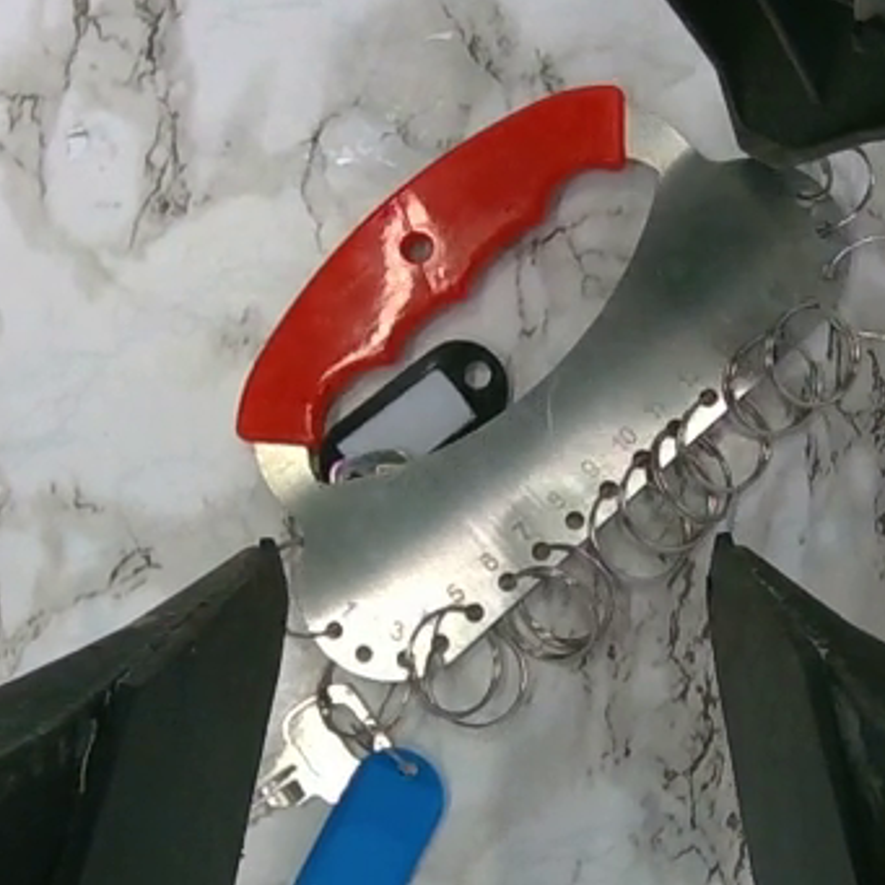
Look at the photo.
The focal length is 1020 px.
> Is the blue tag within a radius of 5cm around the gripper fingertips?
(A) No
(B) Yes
A
